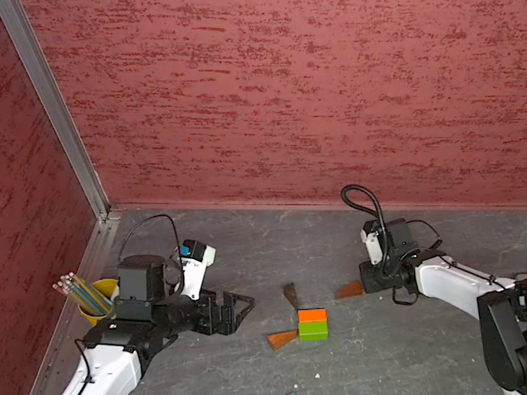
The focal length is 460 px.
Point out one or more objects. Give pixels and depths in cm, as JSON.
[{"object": "green rectangular block", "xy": [307, 331], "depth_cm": 96.8}, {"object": "orange triangular block", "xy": [277, 340], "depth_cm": 96.0}, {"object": "bundle of pencils", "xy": [87, 294], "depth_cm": 89.1}]
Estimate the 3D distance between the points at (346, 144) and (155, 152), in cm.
46.5
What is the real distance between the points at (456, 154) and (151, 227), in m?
0.783
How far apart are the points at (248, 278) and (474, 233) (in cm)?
58.8
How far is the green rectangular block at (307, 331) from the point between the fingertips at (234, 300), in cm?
21.0
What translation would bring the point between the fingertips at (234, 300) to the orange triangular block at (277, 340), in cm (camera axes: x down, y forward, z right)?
9.8, 13.5, 6.9
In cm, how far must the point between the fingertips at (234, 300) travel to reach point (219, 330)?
9.6
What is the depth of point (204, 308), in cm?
72.4
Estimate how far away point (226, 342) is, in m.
0.982
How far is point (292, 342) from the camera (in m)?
0.982
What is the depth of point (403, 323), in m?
1.015
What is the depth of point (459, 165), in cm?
116.2
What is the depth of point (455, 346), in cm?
98.4
